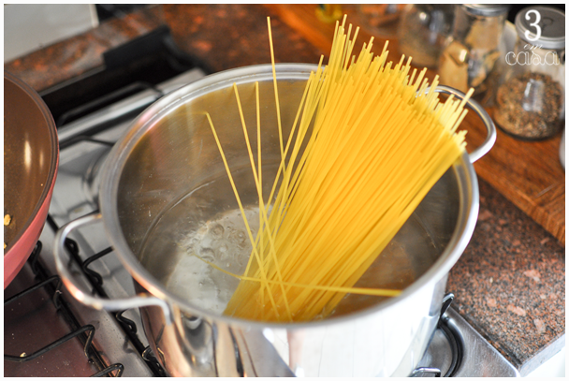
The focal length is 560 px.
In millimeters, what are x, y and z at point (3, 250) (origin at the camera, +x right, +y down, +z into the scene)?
(-286, 61, 569)

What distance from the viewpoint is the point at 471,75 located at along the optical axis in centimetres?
85

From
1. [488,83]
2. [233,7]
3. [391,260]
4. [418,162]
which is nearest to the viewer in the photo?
[418,162]

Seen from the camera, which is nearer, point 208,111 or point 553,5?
point 208,111

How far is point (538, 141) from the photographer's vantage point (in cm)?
81

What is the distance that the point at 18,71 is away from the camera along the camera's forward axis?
0.94 metres

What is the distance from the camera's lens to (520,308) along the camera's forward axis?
68 centimetres

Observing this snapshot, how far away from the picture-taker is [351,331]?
0.42m

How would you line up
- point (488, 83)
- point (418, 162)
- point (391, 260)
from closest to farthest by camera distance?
point (418, 162), point (391, 260), point (488, 83)

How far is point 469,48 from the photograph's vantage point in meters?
0.82

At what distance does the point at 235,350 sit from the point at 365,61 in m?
0.30

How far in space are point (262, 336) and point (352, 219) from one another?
0.16m

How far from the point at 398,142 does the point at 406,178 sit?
0.13ft

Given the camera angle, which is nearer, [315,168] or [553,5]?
[315,168]

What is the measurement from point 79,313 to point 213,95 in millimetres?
306

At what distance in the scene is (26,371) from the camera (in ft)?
2.03

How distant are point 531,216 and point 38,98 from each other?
0.65 metres

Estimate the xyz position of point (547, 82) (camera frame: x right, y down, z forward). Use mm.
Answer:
(362, -148, 770)

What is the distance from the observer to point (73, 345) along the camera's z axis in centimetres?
64

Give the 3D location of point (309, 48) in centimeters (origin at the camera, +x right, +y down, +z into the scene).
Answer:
(5, -26, 102)

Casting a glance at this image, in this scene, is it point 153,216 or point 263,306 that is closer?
point 263,306

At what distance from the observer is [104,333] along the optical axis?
2.11ft

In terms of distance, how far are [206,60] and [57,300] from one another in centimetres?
52
